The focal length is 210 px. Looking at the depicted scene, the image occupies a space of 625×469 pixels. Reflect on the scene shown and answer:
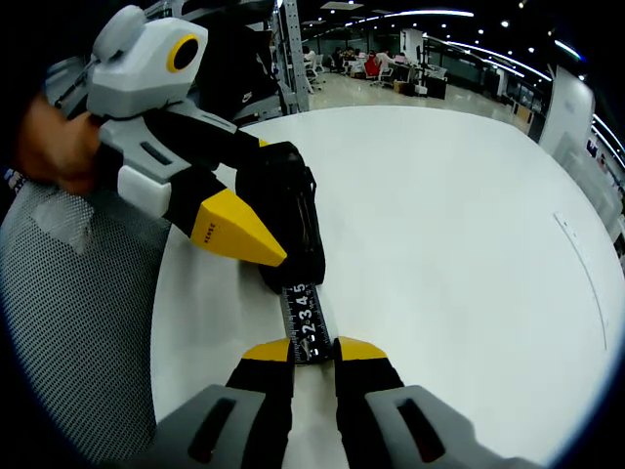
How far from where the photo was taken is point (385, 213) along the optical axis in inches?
7.50

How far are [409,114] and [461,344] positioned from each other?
474 mm

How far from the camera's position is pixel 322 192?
217mm

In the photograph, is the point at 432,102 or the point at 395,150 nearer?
the point at 395,150

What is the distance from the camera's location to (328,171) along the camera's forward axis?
0.24m

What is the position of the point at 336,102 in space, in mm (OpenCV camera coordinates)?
(301, -2141, 2640)

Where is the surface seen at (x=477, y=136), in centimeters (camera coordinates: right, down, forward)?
(37.6, -24.7, 32.6)

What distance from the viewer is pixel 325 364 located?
0.367 feet

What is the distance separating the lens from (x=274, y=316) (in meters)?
0.14

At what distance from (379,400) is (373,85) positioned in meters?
4.99

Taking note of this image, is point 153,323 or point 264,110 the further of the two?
point 264,110

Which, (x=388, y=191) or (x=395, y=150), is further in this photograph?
(x=395, y=150)

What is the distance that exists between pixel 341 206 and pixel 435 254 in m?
0.10

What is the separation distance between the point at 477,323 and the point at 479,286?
0.03 meters

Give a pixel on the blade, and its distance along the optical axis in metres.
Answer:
(305, 318), 0.121 metres

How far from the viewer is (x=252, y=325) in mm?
135

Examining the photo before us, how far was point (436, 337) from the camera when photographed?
116 mm

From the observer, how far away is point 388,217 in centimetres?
18.7
